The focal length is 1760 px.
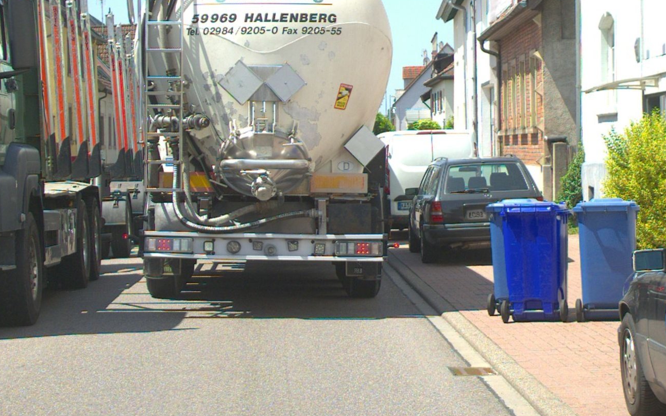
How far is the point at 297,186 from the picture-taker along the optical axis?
16.5 metres

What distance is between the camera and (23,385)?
38.2 feet

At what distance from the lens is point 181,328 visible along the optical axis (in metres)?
15.4

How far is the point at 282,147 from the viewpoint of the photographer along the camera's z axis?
16.1 meters

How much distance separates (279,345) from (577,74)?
75.8ft

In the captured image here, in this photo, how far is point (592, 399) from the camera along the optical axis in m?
10.7

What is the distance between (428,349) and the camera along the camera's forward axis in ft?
45.8

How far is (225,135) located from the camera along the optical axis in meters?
16.4

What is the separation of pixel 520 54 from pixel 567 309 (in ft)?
98.7

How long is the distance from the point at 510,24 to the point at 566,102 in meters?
5.84

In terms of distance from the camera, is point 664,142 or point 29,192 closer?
point 29,192

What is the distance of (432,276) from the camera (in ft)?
71.7

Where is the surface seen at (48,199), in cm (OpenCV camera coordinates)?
(-272, -8, 1687)

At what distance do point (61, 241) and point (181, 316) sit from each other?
1541 millimetres

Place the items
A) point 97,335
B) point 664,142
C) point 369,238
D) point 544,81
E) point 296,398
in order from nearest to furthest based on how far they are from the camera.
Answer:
point 296,398
point 97,335
point 369,238
point 664,142
point 544,81

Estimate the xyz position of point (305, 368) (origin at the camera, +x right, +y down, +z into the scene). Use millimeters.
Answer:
(-194, 1139, 12619)

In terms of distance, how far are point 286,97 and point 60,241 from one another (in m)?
2.70

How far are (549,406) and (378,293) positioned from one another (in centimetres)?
789

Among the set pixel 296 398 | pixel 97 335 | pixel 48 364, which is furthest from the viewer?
pixel 97 335

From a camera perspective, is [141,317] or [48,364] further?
[141,317]

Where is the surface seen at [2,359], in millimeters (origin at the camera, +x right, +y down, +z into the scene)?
(-2491, 1131, 13336)

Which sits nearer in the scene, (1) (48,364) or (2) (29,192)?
(1) (48,364)

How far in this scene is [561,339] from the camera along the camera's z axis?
46.7 ft
